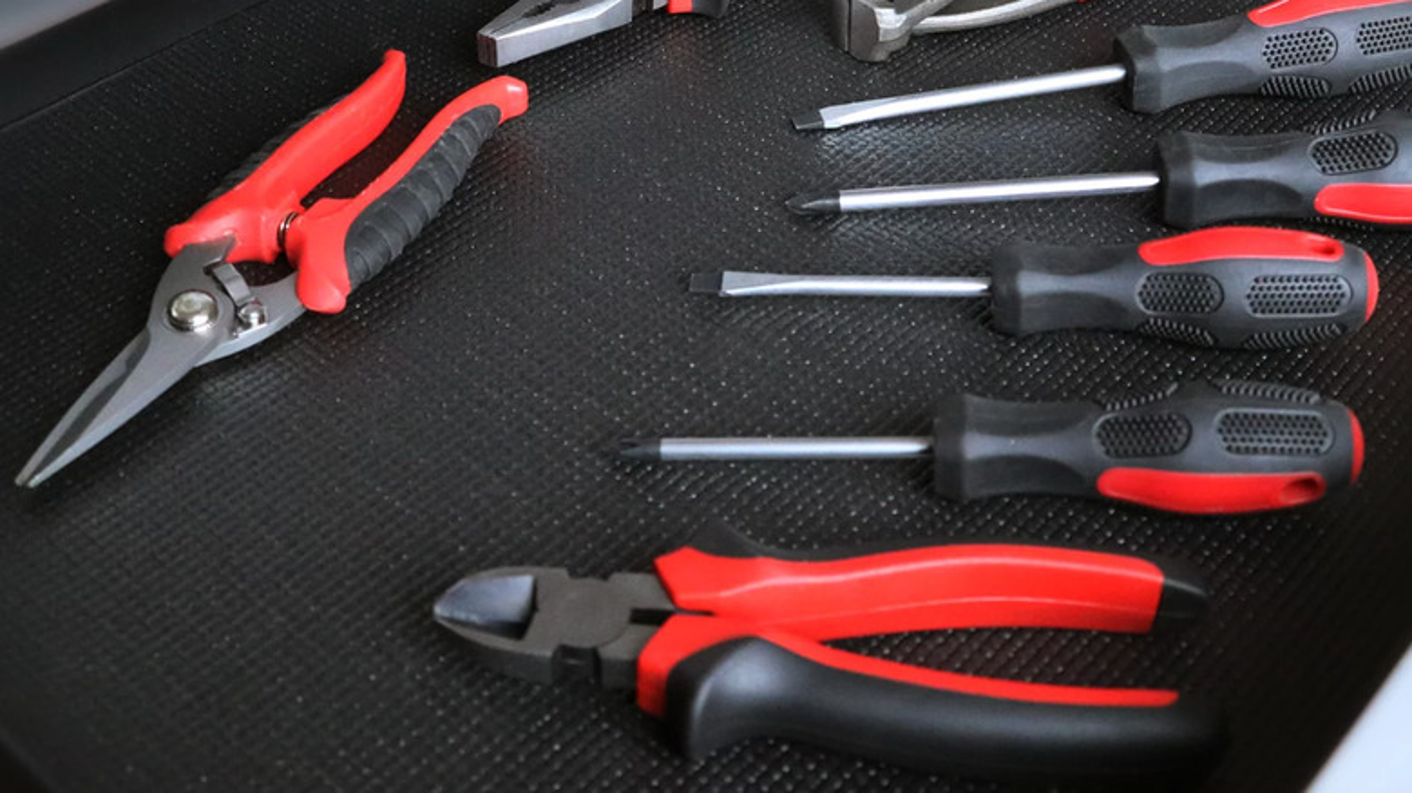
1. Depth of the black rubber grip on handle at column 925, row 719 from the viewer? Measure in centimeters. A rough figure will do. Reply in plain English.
The z-distance from the camera to the black rubber grip on handle at column 925, row 719 is 48 centimeters.
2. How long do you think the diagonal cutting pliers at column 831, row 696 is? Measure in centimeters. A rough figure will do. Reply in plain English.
The physical length of the diagonal cutting pliers at column 831, row 696 comes to roughly 18 centimeters.
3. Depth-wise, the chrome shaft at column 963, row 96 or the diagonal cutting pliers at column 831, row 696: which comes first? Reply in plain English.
Depth-wise, of the chrome shaft at column 963, row 96 and the diagonal cutting pliers at column 831, row 696, the nearer is the diagonal cutting pliers.
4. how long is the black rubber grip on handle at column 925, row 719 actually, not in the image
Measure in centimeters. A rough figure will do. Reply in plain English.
The true length of the black rubber grip on handle at column 925, row 719, not its pixel size, is 12 centimeters.
